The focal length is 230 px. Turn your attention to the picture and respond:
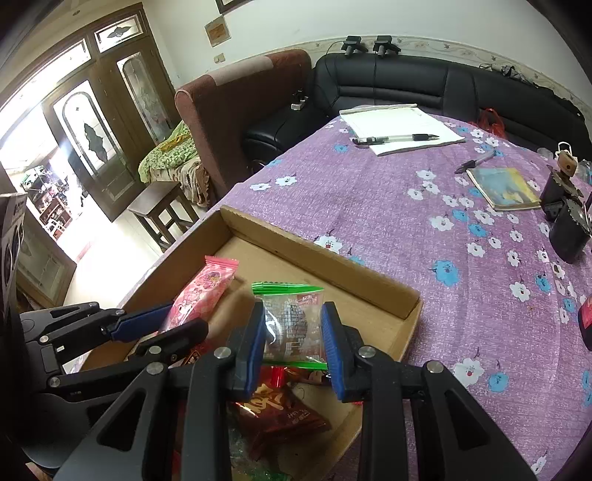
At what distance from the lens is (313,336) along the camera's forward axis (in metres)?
0.107

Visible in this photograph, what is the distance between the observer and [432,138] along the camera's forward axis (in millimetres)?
296

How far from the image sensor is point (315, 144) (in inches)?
13.59

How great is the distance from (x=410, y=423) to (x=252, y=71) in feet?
4.689

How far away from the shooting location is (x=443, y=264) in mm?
168

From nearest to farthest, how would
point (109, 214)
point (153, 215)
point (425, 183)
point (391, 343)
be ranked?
1. point (391, 343)
2. point (425, 183)
3. point (153, 215)
4. point (109, 214)

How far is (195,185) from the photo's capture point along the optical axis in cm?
139.7

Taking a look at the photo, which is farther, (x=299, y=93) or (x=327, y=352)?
(x=299, y=93)

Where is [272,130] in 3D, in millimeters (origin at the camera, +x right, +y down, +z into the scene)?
(-115, -612, 1057)

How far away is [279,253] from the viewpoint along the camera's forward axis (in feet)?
0.669

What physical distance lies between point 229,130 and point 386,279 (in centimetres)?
120.5

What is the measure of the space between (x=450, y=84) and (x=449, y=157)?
0.966m

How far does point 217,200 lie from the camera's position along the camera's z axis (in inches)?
56.94

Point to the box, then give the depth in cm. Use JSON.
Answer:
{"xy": [318, 259], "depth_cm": 16.9}

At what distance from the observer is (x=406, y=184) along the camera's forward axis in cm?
24.5

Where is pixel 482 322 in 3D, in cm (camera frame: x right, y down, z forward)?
(14.8, 5.8, 12.7)

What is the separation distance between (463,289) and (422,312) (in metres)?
0.045

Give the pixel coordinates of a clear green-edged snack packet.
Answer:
(292, 322)

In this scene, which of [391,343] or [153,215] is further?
[153,215]
